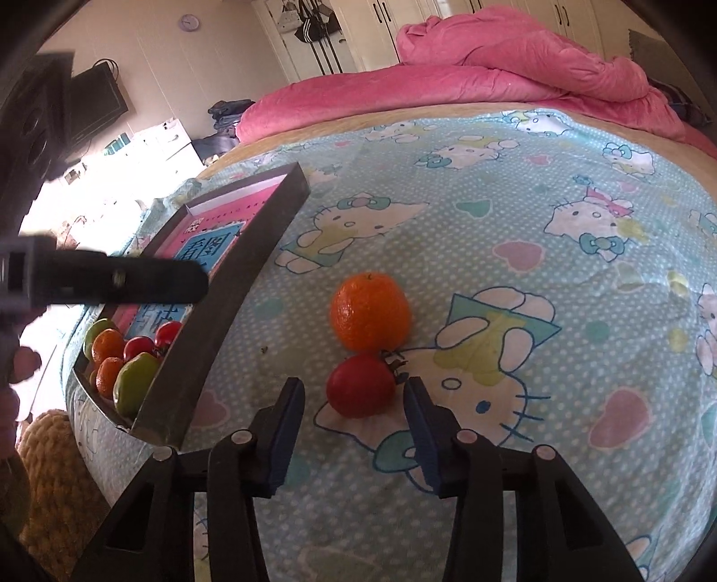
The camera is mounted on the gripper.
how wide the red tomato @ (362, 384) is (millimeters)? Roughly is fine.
31 mm
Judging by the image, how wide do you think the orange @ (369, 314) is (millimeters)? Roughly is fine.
41 mm
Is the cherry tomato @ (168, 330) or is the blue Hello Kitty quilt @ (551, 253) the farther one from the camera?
the cherry tomato
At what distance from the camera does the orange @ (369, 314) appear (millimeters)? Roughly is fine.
127 mm
